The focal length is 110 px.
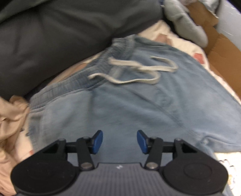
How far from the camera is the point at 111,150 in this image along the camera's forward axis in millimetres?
192

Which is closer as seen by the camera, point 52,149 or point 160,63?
point 52,149

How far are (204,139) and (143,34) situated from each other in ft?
1.243

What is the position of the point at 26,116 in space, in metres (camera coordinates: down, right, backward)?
(0.023, -0.228, -0.200)

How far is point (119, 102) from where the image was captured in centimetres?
22.6

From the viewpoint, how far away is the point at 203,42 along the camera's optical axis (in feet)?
1.054

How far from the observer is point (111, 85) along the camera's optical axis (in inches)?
9.42

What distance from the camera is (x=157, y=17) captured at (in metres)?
0.308

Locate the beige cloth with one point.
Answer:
(10, 117)

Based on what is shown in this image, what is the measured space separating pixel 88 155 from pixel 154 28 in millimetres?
457

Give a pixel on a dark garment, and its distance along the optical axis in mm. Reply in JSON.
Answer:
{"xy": [52, 37], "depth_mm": 168}

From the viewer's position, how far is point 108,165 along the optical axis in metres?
0.063

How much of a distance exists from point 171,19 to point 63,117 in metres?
0.493

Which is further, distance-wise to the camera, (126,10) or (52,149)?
(126,10)

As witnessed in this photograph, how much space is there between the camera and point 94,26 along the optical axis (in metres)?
0.212

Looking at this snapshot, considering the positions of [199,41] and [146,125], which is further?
[199,41]

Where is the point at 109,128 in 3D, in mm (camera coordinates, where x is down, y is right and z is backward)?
(41, -19, -207)

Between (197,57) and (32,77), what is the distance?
20.74 inches

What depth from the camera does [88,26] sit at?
0.204 metres
